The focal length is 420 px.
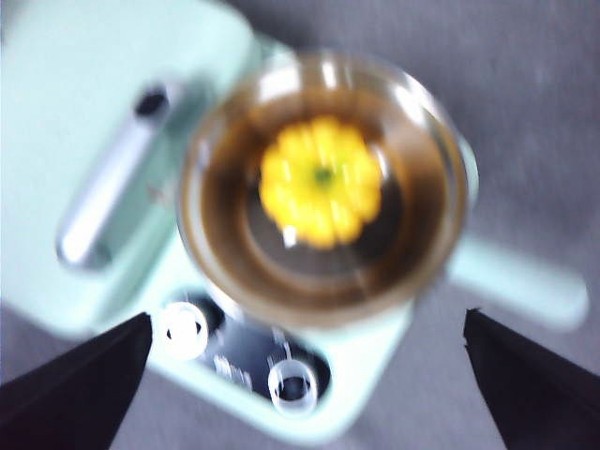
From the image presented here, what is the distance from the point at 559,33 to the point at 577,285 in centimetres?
24.1

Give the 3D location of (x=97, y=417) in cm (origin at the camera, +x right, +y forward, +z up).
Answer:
(-4.8, 9.7, -4.4)

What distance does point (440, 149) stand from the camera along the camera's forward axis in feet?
0.725

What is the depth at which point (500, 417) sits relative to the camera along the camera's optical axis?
0.341ft

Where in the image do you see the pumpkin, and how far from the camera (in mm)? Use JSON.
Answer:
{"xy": [321, 180], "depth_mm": 259}

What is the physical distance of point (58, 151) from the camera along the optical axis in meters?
0.281

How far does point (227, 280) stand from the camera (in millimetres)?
229

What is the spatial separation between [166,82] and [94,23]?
0.288ft

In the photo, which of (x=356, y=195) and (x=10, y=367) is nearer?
(x=356, y=195)

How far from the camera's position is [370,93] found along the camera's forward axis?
9.08 inches

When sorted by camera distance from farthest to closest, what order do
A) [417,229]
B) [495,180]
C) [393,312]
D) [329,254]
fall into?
[495,180] → [329,254] → [417,229] → [393,312]

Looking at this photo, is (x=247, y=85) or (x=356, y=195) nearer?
(x=247, y=85)

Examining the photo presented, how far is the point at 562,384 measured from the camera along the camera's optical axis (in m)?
0.081

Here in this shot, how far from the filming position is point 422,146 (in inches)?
9.03

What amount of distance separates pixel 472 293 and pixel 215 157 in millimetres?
245

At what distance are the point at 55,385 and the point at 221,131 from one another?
0.170m

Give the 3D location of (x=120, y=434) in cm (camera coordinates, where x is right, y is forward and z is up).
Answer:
(-16.2, 36.8, -18.3)

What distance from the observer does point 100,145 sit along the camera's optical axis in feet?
0.906
